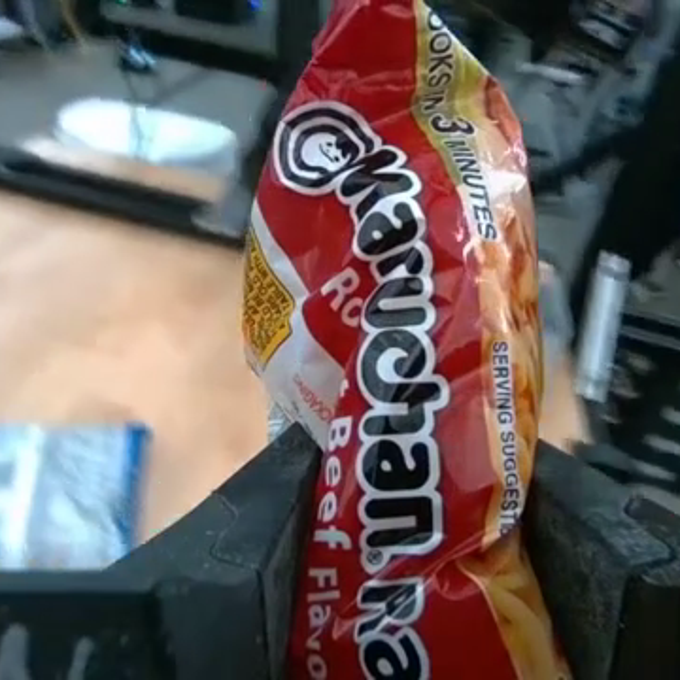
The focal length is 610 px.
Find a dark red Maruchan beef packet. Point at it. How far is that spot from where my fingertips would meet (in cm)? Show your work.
Where the fingertips would meet: at (403, 452), depth ~ 11.0 cm
Dark red Maruchan beef packet: at (390, 340), depth ~ 8.1 cm
Forward = object depth - fingertip depth = 8.1 - 11.0 = -2.9 cm
Right of the fingertips ~ -0.4 cm
Down from the fingertips ~ -2.0 cm
Distance = sqrt(forward**2 + right**2 + down**2) = sqrt((-2.9)**2 + (-0.4)**2 + (-2.0)**2) = 3.5 cm
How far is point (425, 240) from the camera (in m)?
0.084
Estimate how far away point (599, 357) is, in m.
0.618
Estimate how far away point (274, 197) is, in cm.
9.9
